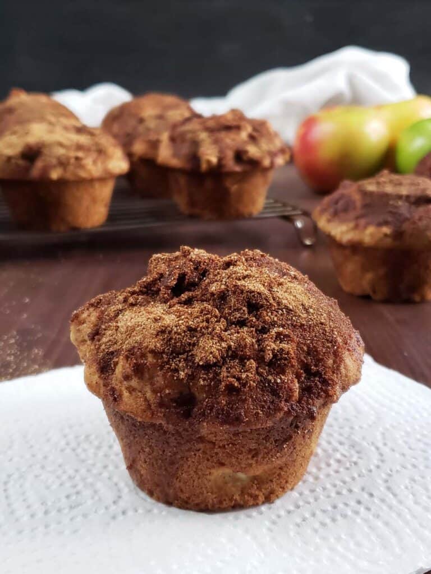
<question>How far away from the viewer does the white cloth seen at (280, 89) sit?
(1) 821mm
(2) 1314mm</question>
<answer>1</answer>
